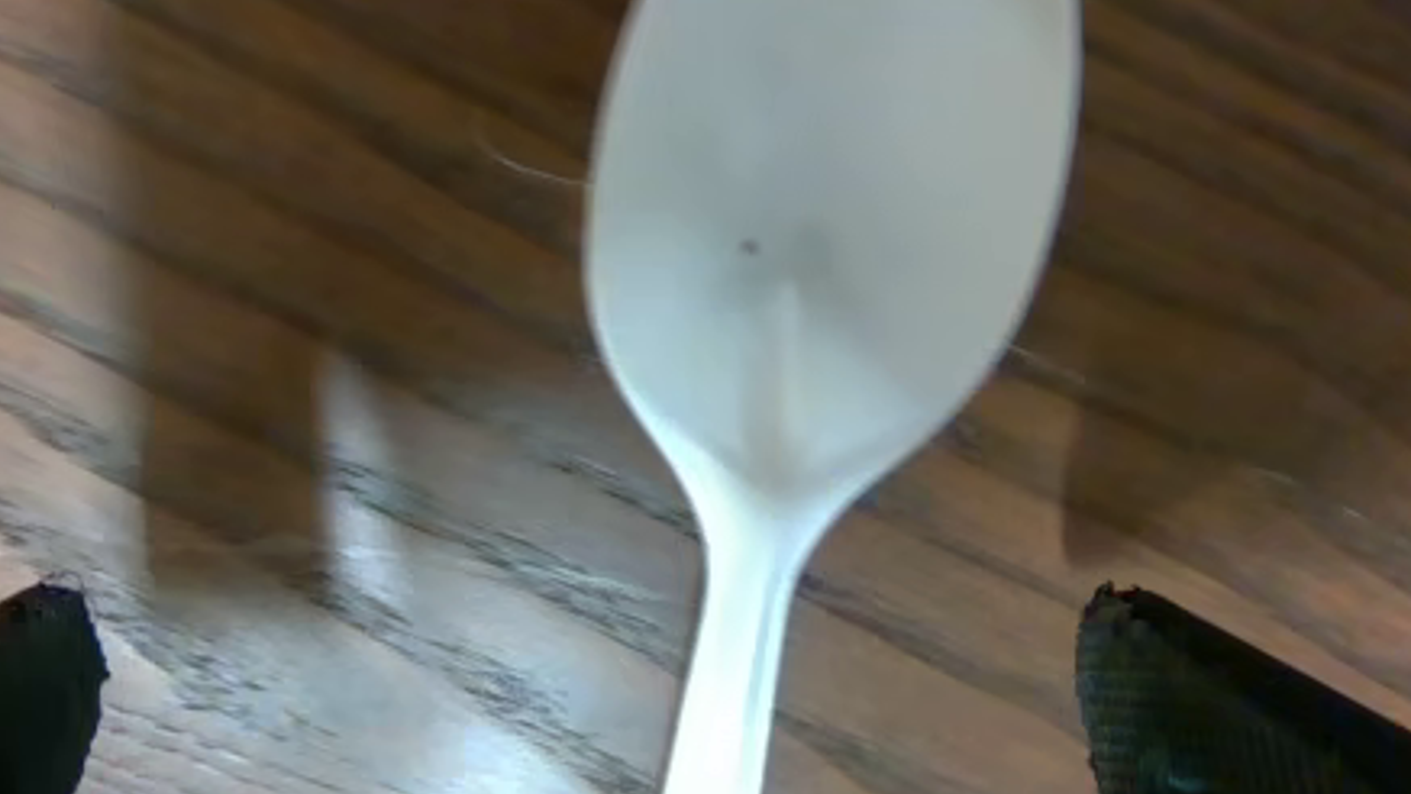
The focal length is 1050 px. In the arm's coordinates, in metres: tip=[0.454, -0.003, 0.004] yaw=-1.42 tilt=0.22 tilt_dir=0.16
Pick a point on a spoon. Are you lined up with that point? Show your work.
Spoon: pixel (837, 127)
Where the gripper would land: (566, 572)
Error right in the picture ≈ 0.023 m
Error up in the picture ≈ 0.046 m
Picture right, in the arm's axes = (cos(yaw), sin(yaw)) = (cos(-1.42), sin(-1.42)) = (0.150, -0.989)
Picture up, in the arm's axes = (-sin(yaw), cos(yaw)) = (0.989, 0.150)
Move = error right × picture right + error up × picture up = 0.023 × (0.150, -0.989) + 0.046 × (0.989, 0.150) = (0.049, -0.016) m
Target = tip + move = (0.454, -0.003) + (0.049, -0.016) = (0.503, -0.019) m
Length of the move = √(0.049² + (-0.016)²) = 0.052 m
Lined up (within 0.02 m)? 0.052 ≥ 0.02, so no
